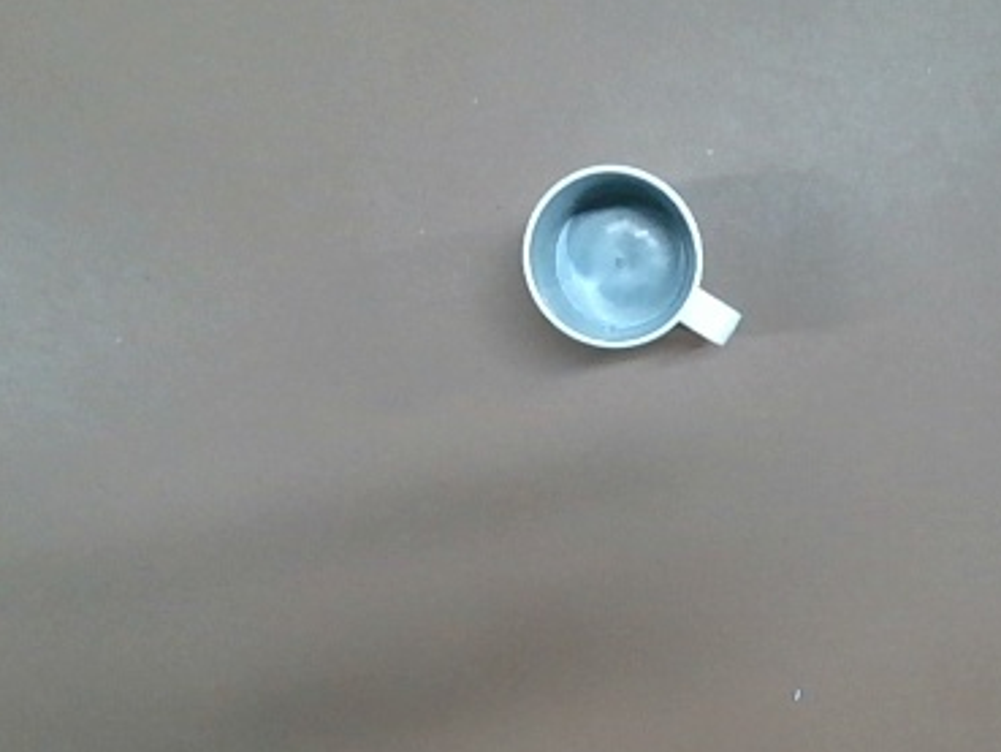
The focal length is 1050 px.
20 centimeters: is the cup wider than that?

Nope

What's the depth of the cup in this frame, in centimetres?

The camera is 55.9 centimeters from the cup.

